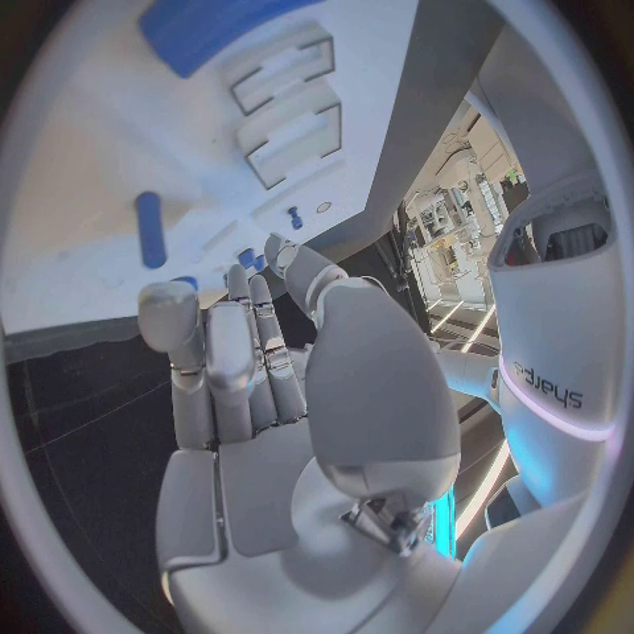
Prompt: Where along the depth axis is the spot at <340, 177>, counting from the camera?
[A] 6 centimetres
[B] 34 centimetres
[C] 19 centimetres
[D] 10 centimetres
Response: [C]

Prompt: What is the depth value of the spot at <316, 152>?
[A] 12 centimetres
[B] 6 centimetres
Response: [A]

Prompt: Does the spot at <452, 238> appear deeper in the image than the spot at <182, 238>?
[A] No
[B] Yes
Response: [B]

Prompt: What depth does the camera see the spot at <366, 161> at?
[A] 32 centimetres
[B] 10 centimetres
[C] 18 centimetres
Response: [C]

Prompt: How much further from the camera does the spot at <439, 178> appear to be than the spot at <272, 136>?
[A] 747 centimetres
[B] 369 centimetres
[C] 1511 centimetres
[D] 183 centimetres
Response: [D]

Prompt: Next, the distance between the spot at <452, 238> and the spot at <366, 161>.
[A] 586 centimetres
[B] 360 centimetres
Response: [B]

